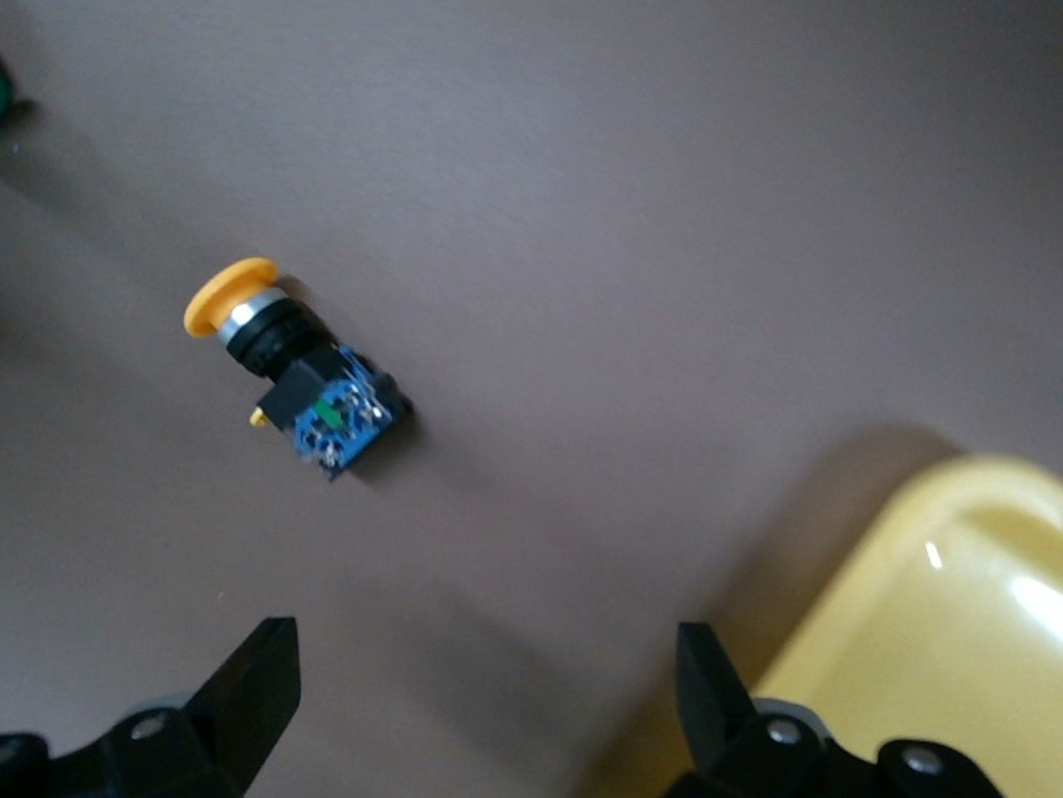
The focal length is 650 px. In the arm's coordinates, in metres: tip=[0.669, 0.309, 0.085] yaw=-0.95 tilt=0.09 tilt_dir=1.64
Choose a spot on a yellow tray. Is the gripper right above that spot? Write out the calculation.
Yellow tray: at (932, 639)
Spot straight below the gripper: (524, 539)
Offset right in the picture: about 0.155 m
Offset up in the picture: about -0.037 m
Picture right, in the arm's axes = (cos(yaw), sin(yaw)) = (cos(-0.95), sin(-0.95)) = (0.582, -0.813)
Picture up, in the arm's axes = (-sin(yaw), cos(yaw)) = (0.813, 0.582)
Move = offset right * picture right + offset up * picture up = 0.155 * (0.582, -0.813) + (-0.037) * (0.813, 0.582) = (0.060, -0.148) m
Goal = tip + move = (0.669, 0.309) + (0.060, -0.148) = (0.729, 0.161) m
Length of the move = sqrt(0.060^2 + (-0.148)^2) = 0.160 m
Lined up (within 0.02 m)? 0.160 >= 0.02, so no
